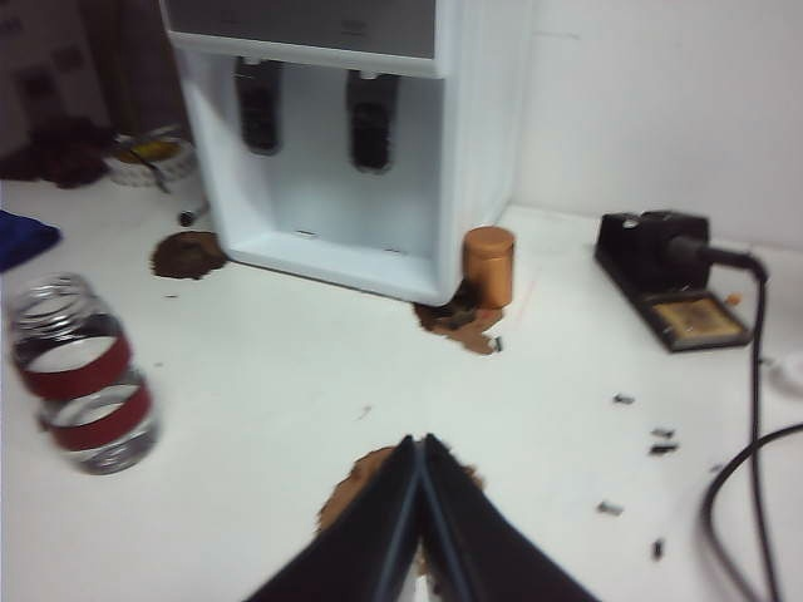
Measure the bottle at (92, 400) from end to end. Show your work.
Real size ≈ 13.4 cm
Edges: (39, 280), (122, 468)
Size in pixels = sqrt((122 - 39)^2 + (468 - 280)^2) = 206 px
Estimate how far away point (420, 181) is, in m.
0.508
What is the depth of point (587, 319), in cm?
52.4
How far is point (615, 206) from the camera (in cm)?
67.6
